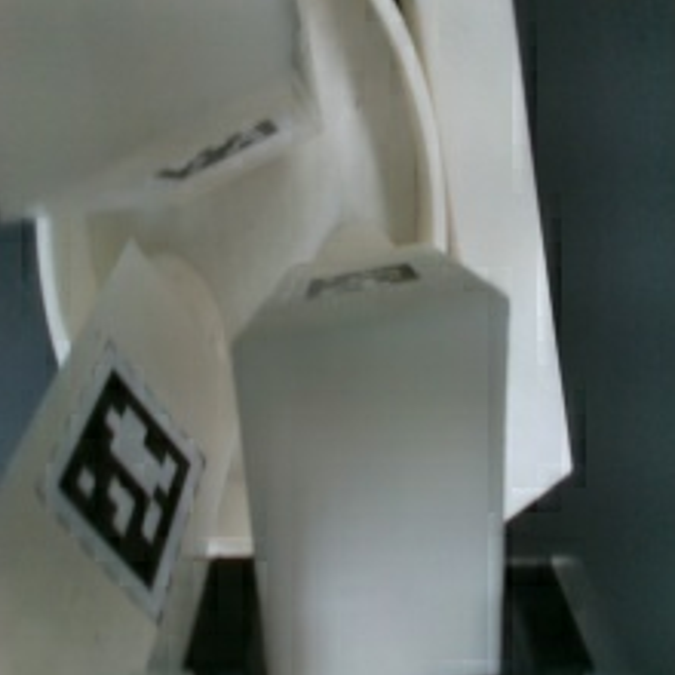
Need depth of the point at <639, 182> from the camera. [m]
The point at <639, 182> sits about 0.154 m away.
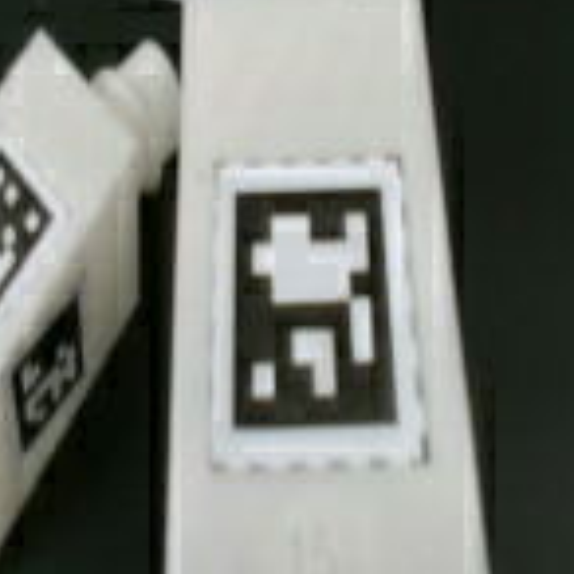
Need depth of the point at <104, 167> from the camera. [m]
The point at <104, 167> sits about 0.151 m away.
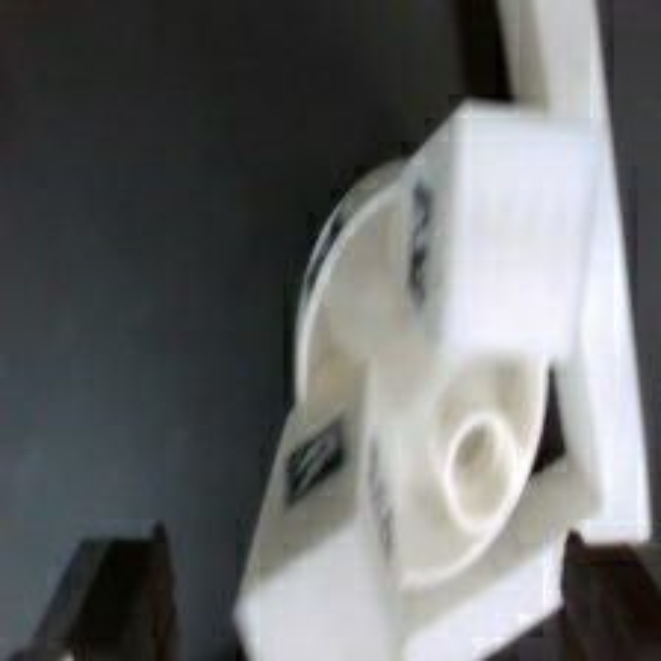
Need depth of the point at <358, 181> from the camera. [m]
The point at <358, 181> sits about 0.197 m away.
